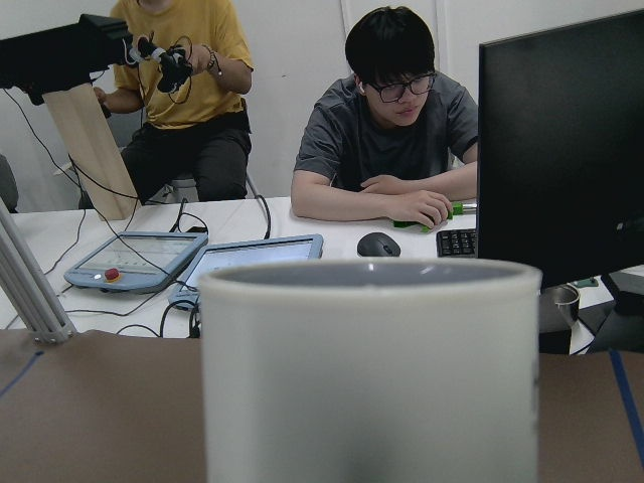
Q1. depth from camera for the spot at [228, 206]
A1. 136.1 cm

Q2. depth from camera for the spot at [627, 102]
A2. 48.6 cm

Q3. depth from camera for the spot at [82, 61]
A3. 118.5 cm

